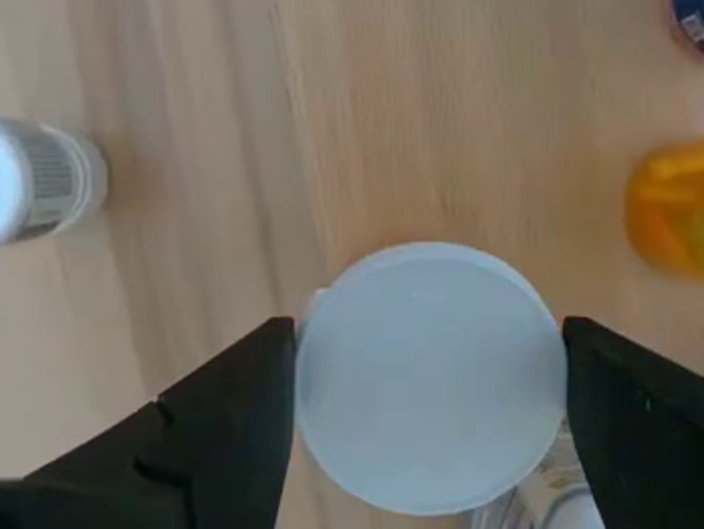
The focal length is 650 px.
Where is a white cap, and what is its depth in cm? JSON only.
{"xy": [430, 388], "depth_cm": 10.9}
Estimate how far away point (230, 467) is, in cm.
7.0
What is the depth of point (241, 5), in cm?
21.4
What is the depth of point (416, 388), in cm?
10.9
